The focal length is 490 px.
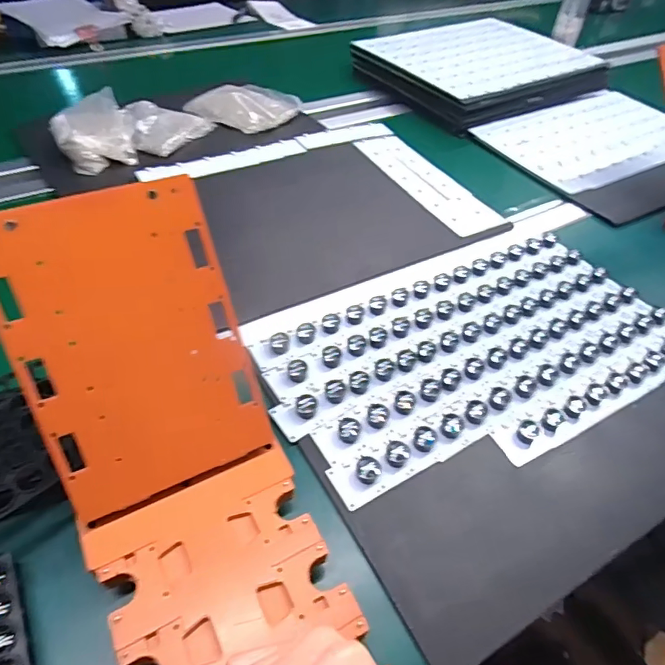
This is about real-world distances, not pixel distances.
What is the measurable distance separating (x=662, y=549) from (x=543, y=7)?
1702 mm

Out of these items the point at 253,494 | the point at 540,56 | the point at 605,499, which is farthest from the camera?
the point at 540,56

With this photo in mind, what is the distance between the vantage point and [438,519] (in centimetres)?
44.4

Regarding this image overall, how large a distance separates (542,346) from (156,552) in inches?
18.13

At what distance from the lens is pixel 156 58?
1.26m

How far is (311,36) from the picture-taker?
52.24 inches

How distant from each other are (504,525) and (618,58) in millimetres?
1161

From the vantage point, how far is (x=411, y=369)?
0.55m

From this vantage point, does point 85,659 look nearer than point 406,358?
Yes

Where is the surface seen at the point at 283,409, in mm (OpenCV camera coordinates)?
(-50, 79, 498)

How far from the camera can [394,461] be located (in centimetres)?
45.9

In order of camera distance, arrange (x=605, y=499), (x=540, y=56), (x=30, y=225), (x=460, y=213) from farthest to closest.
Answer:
(x=540, y=56) > (x=460, y=213) > (x=605, y=499) > (x=30, y=225)

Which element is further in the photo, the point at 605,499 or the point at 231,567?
the point at 605,499

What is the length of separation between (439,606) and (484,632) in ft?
0.12

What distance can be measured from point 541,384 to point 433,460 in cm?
16.2

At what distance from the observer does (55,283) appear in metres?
0.35

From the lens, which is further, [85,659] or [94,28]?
[94,28]

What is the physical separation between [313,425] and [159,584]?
0.19m

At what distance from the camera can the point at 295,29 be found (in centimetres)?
135.0

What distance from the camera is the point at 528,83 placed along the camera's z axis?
97.4 cm

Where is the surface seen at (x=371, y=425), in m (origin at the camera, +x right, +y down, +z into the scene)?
(0.039, 0.094, 0.488)

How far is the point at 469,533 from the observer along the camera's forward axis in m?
0.44

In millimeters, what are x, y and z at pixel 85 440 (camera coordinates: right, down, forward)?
(-187, 82, 365)
